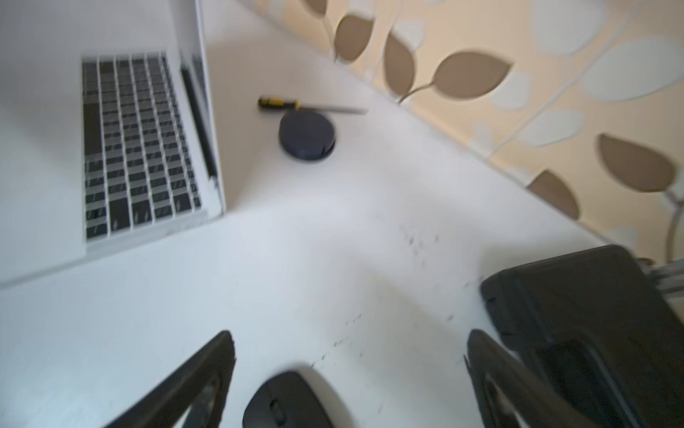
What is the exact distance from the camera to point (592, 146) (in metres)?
0.339

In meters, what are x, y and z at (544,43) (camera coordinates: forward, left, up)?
(0.310, -0.261, 0.204)

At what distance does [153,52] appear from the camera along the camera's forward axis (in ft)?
1.266

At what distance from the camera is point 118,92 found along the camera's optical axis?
13.14 inches

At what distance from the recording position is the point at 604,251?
0.900ft

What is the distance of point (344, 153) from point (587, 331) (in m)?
0.322

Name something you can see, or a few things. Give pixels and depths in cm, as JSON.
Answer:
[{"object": "black mouse", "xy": [293, 400], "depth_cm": 20.6}]

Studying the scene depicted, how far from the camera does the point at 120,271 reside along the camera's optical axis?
23.3cm

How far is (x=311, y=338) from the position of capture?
0.776ft

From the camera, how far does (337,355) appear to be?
0.767 feet

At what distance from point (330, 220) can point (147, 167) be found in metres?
0.227

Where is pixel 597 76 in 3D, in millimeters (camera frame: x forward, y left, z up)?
(299, -317, 158)

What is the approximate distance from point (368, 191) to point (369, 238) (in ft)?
0.219

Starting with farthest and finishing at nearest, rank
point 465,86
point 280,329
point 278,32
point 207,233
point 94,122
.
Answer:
point 278,32 → point 465,86 → point 94,122 → point 207,233 → point 280,329

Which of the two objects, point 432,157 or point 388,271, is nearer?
point 388,271

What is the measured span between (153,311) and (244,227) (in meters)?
0.109

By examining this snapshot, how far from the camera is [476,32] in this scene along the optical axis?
1.116ft

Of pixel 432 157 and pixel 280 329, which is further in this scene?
pixel 432 157
